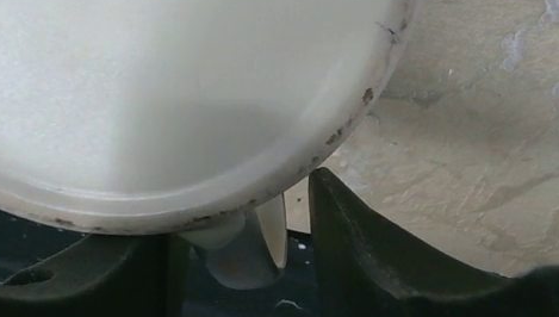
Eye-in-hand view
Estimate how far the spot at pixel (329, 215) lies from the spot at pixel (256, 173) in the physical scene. about 1.1 inches
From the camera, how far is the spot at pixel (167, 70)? about 3.1 inches
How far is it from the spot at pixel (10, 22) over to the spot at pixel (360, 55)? about 2.1 inches
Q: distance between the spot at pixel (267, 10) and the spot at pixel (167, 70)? about 0.7 inches
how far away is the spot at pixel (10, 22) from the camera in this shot about 3.0 inches
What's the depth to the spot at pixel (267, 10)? about 2.9 inches
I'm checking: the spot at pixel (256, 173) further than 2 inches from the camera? yes
